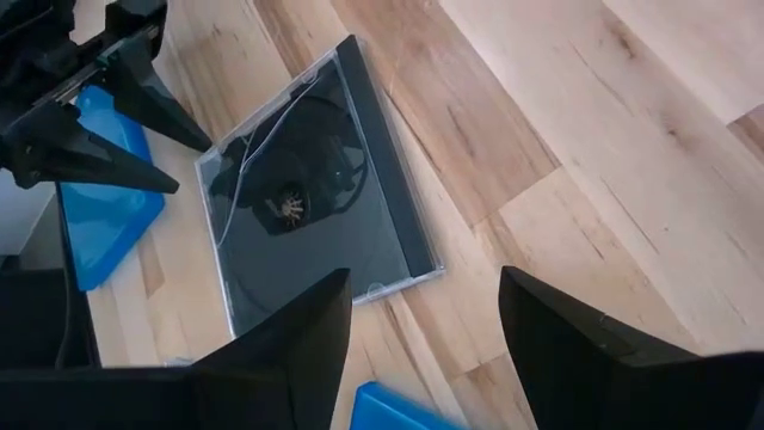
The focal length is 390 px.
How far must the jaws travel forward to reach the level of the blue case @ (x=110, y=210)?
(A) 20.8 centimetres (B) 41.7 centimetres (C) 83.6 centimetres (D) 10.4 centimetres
A
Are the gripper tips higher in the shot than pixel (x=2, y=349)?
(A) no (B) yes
B
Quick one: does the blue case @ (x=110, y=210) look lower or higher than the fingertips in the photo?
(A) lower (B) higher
B
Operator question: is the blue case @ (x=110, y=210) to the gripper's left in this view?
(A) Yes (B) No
A
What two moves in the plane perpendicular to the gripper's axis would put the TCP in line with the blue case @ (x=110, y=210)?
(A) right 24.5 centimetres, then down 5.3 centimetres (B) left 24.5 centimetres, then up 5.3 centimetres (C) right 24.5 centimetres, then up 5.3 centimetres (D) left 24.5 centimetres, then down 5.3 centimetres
D
